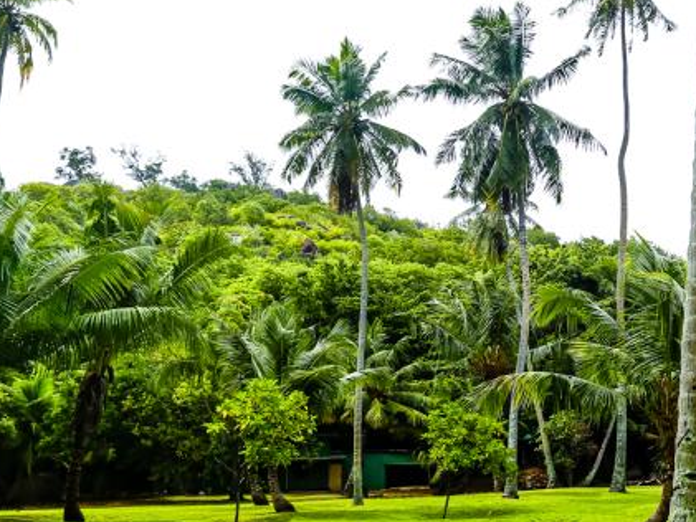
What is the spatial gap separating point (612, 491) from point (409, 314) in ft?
42.1

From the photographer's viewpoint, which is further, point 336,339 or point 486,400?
point 336,339

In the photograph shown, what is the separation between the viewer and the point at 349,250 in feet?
156

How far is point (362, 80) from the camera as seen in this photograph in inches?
1050

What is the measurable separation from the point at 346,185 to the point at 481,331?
346 inches

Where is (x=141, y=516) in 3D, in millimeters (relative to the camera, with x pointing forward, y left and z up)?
(21300, 4818, -6239)

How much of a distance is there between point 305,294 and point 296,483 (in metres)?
8.16

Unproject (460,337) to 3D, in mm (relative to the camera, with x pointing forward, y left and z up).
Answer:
(32179, -4508, -3047)

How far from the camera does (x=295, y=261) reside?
42370mm

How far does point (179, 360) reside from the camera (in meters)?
24.1

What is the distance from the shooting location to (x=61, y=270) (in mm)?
15987

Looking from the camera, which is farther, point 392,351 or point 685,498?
point 392,351

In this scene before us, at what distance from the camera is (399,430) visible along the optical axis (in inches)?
1275

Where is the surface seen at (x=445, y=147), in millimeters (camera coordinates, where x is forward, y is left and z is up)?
(28206, -3431, 3877)

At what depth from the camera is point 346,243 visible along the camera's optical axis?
165 ft

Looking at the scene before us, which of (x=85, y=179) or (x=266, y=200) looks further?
(x=85, y=179)

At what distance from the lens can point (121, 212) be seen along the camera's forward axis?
21.0 m

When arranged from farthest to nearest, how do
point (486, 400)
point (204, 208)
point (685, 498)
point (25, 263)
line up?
1. point (204, 208)
2. point (486, 400)
3. point (25, 263)
4. point (685, 498)

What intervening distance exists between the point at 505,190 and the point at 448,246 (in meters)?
21.3

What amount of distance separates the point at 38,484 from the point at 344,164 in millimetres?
15256

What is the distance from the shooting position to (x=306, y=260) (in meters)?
46.3

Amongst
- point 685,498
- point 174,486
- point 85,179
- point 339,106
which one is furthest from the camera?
point 85,179

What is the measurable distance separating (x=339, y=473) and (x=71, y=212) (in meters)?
16.4
